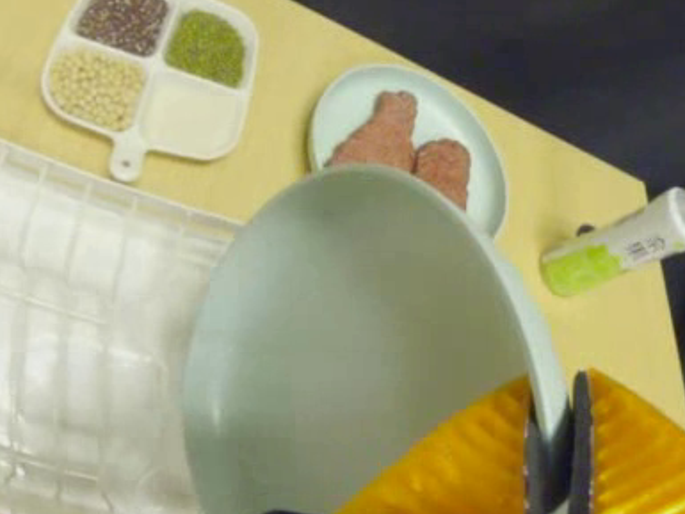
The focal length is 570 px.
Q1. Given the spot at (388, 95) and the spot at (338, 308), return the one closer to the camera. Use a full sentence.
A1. Between the spot at (388, 95) and the spot at (338, 308), the one that comes first in depth is the spot at (338, 308).

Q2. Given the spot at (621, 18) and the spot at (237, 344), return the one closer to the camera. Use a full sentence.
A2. Between the spot at (621, 18) and the spot at (237, 344), the one that comes first in depth is the spot at (237, 344).

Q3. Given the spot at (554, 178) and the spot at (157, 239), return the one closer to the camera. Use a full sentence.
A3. Between the spot at (554, 178) and the spot at (157, 239), the one that comes first in depth is the spot at (157, 239).

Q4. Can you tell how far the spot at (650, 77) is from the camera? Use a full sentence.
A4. The spot at (650, 77) has a depth from the camera of 63.1 cm.

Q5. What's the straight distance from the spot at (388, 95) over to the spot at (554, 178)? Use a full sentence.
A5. The real-world distance between the spot at (388, 95) and the spot at (554, 178) is approximately 24.1 cm.

